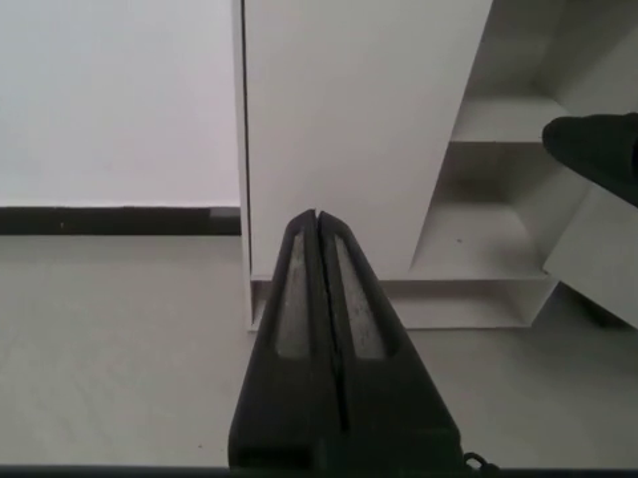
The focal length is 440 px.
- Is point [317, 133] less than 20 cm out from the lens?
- nope
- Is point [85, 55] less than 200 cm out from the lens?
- yep
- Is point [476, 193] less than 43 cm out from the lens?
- nope
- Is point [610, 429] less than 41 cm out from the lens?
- nope
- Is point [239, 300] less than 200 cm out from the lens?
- yep
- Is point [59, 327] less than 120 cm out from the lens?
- yep
